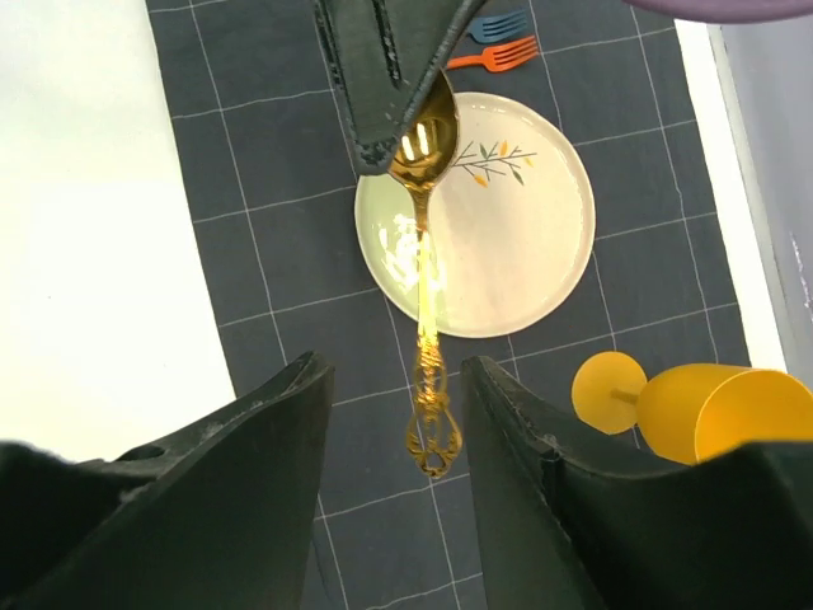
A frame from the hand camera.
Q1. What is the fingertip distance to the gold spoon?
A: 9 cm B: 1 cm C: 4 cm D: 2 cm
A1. A: 9 cm

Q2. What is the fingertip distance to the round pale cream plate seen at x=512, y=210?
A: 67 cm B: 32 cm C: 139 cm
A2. B: 32 cm

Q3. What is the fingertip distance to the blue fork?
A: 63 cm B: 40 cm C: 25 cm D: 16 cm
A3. B: 40 cm

